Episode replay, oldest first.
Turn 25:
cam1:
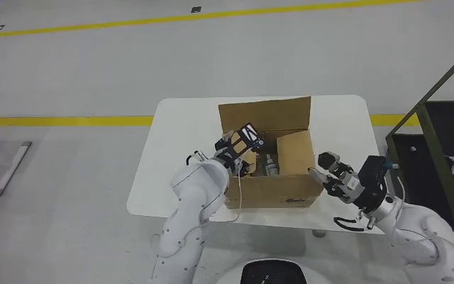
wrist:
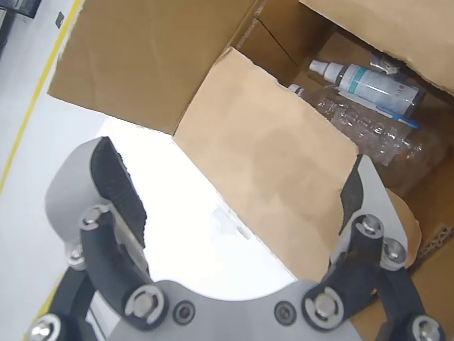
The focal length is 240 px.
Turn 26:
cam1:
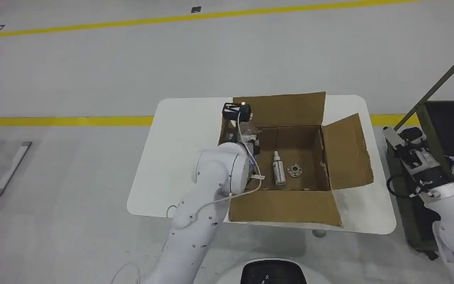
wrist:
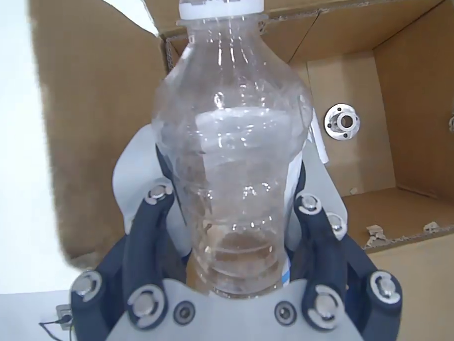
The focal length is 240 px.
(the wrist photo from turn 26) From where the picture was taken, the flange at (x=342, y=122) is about 37 centimetres away.
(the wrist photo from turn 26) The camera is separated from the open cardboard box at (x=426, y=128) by 30 centimetres.
